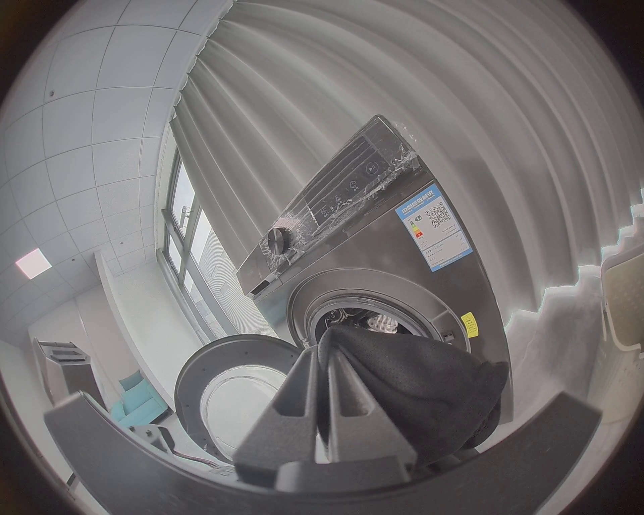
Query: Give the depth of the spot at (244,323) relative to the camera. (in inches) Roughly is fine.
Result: Along the camera's viewing axis, the spot at (244,323) is 87 inches out.
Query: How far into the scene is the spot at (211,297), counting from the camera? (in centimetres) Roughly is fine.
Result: Looking through the camera, the spot at (211,297) is about 231 centimetres away.
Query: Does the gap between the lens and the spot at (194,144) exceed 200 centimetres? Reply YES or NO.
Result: NO.
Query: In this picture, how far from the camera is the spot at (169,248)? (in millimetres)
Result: The estimated depth of the spot at (169,248) from the camera is 2840 millimetres.
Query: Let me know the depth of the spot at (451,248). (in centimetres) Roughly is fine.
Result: Seen from the camera, the spot at (451,248) lies at a depth of 21 centimetres.
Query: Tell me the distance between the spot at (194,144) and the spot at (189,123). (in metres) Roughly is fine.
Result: From the spot at (194,144) to the spot at (189,123) it is 0.25 metres.
